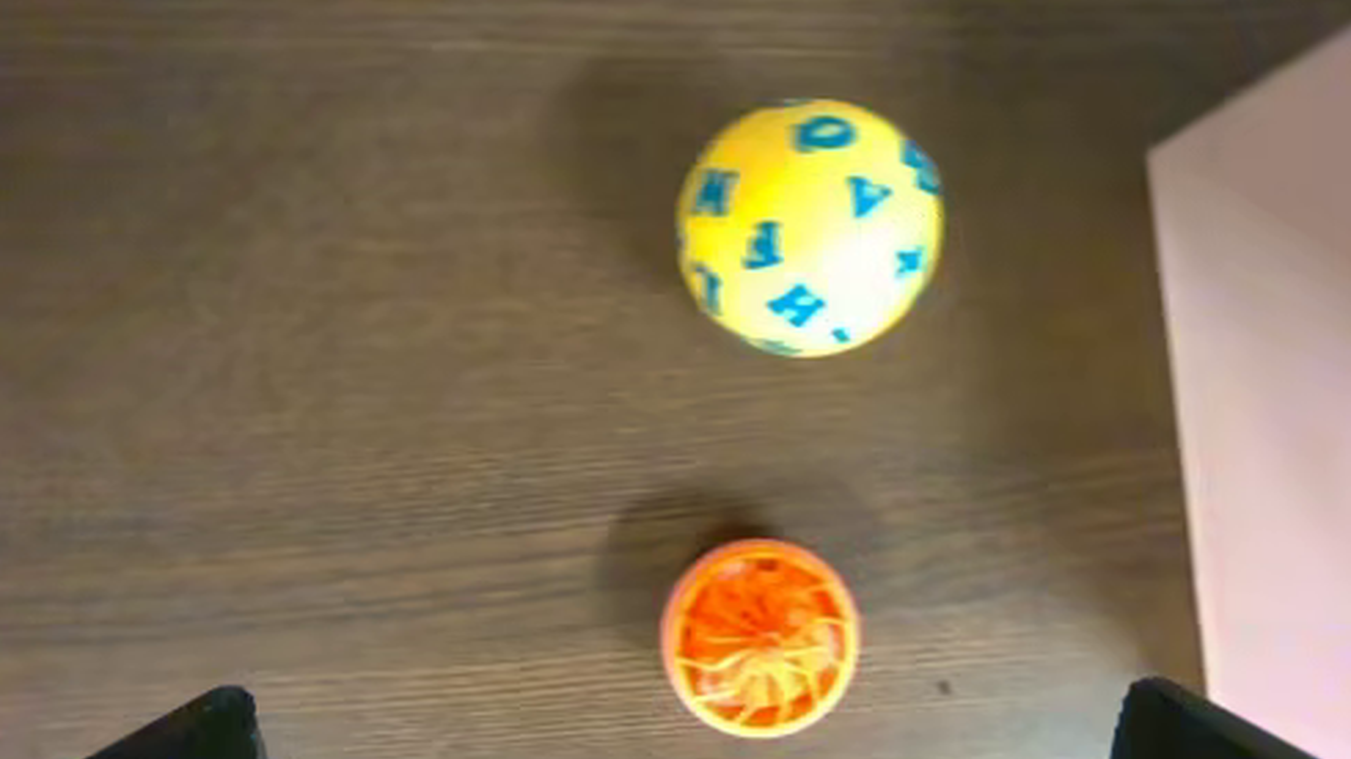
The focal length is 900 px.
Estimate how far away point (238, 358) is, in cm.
25.4
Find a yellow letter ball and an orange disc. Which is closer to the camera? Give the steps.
Yellow letter ball: at (810, 204), depth ≈ 20.4 cm
Orange disc: at (760, 631), depth ≈ 23.2 cm
Comparison: 20.4 < 23.2
Answer: yellow letter ball
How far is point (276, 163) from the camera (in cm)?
25.9
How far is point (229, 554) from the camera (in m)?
0.249
